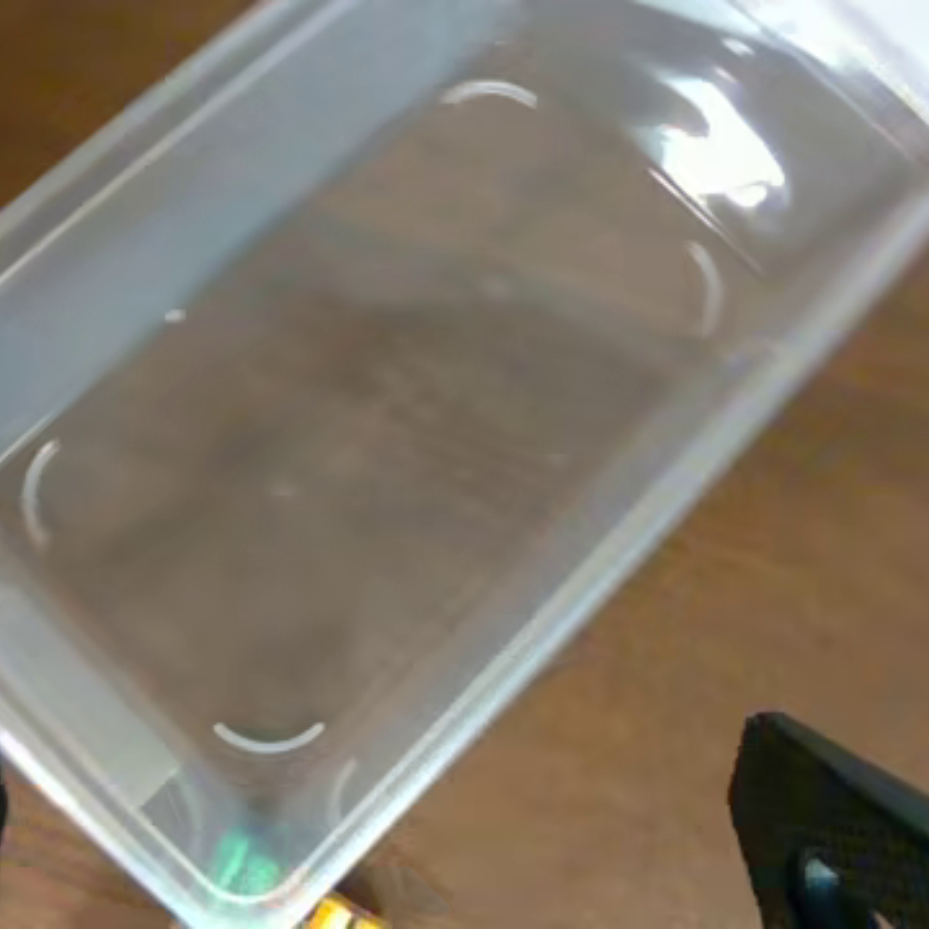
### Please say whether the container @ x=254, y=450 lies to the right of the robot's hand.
no

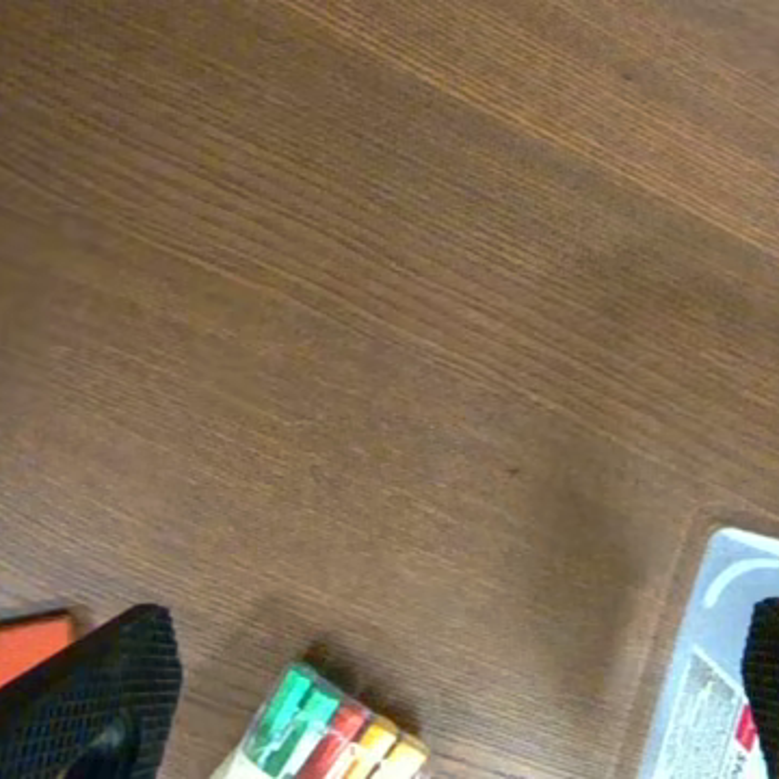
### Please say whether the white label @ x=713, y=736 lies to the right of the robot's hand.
yes

